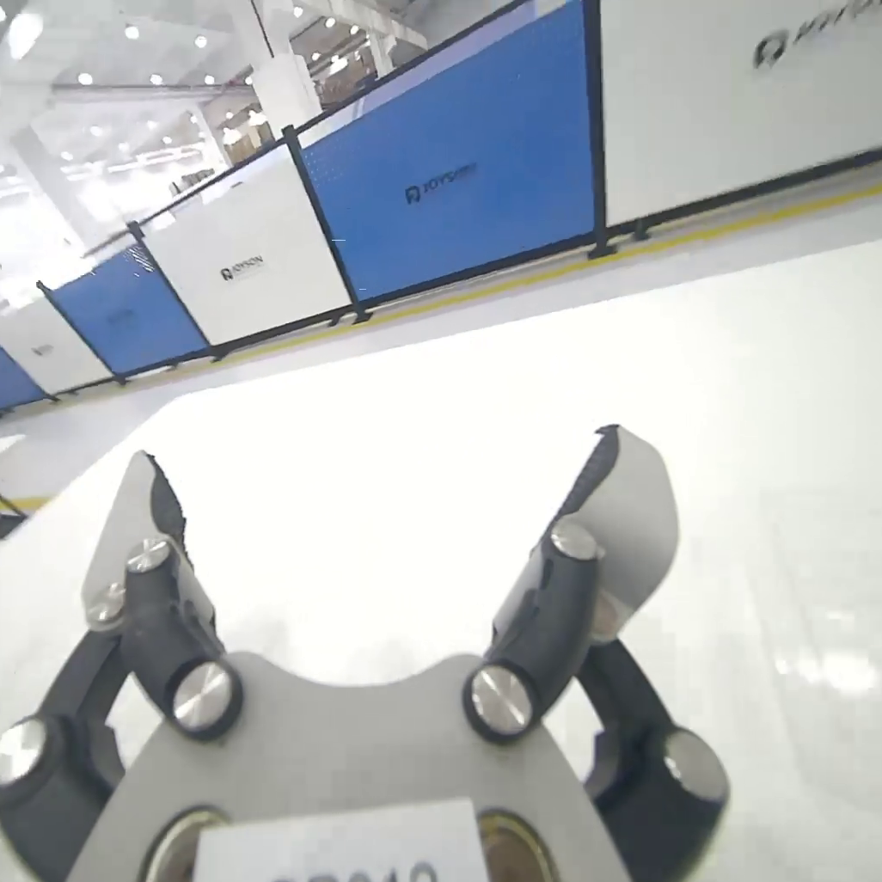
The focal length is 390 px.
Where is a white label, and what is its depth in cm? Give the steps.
Location: (418, 855)
Edges: (197, 853), (481, 853)
Span in the image = 481 − 197 = 284 px
True span ≈ 3.3 cm
Distance = focal length × true span / span in the image = 390 × 3.3 / 284 = 4.5 cm
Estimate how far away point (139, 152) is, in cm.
441.0
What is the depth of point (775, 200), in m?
1.437
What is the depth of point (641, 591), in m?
0.074
